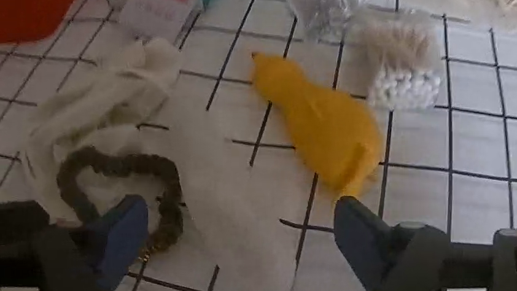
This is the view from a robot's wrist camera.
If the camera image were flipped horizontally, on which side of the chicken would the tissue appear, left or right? right
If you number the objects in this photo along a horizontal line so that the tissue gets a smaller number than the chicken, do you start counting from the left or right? left
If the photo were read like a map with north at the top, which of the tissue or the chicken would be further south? the tissue
